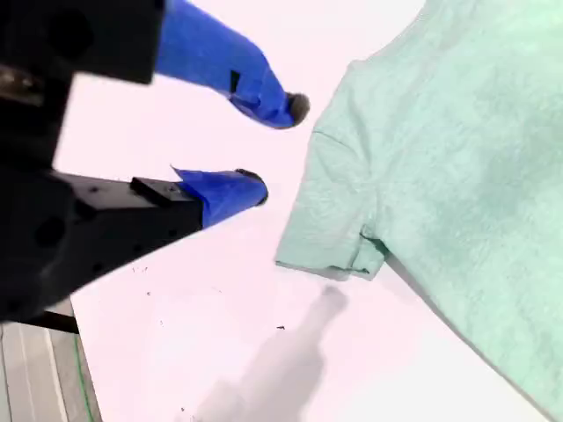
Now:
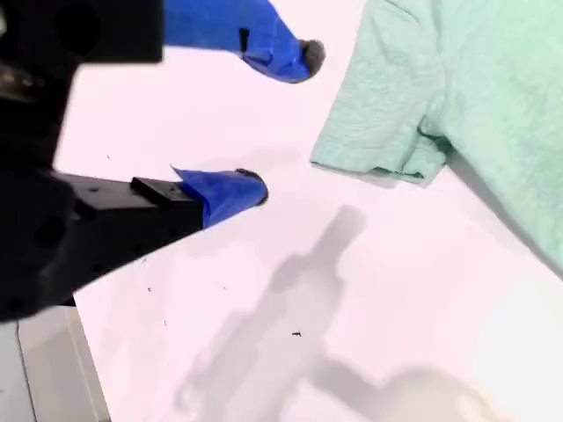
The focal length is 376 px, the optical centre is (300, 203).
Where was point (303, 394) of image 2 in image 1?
[287, 371]
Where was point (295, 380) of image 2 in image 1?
[280, 360]
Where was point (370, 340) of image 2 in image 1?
[344, 323]
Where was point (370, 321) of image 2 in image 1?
[345, 308]
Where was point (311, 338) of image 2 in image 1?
[296, 325]
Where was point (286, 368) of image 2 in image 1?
[273, 351]
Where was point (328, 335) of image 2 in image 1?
[310, 321]
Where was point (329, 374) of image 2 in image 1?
[309, 353]
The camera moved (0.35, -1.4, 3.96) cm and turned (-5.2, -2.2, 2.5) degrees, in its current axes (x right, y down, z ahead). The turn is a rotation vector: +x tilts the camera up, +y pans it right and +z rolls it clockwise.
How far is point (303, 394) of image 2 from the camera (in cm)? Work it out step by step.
In image 1: (287, 371)
Lens distortion: too large to triangulate
Estimated depth ≈ 17.1 cm
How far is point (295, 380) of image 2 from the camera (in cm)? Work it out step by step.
In image 1: (280, 360)
Lens distortion: too large to triangulate
Estimated depth ≈ 17.5 cm
